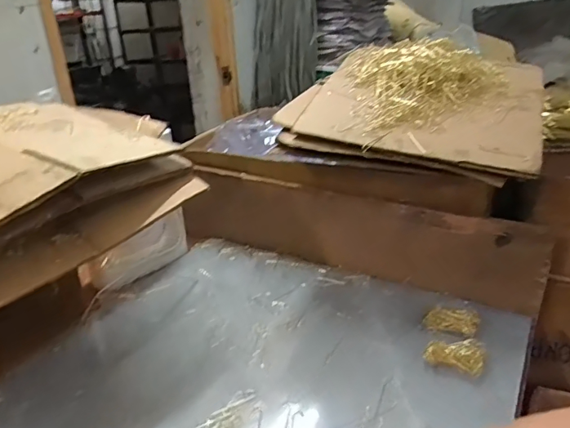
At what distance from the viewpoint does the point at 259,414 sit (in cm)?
56.2

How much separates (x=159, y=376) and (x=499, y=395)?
0.436 meters

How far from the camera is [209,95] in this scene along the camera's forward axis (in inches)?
74.63

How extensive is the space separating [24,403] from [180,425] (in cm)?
21.3

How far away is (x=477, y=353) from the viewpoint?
0.612 m

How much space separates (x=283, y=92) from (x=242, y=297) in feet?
4.050

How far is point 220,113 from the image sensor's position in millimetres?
1873

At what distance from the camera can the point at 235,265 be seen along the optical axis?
0.904m

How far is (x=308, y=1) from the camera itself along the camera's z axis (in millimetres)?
1744

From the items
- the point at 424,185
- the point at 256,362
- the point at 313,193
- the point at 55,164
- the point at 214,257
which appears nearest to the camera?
the point at 55,164

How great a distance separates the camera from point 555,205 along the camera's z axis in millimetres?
731

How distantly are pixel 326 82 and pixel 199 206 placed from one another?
36.0cm

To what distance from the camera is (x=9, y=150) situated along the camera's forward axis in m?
0.558

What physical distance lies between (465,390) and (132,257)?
59.5 cm

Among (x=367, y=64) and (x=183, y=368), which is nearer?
(x=183, y=368)

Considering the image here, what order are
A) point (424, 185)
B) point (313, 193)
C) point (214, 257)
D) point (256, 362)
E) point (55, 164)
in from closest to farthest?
point (55, 164), point (256, 362), point (424, 185), point (313, 193), point (214, 257)

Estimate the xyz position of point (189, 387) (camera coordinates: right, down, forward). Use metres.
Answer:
(-0.123, 0.224, 0.614)

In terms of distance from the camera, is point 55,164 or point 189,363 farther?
point 189,363

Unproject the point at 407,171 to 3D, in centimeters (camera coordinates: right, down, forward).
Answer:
(18.3, -6.4, 70.9)

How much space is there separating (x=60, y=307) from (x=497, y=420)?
621 mm

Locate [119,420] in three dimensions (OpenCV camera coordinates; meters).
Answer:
(-0.200, 0.250, 0.575)

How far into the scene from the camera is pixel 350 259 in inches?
33.88

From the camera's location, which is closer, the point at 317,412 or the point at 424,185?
the point at 317,412
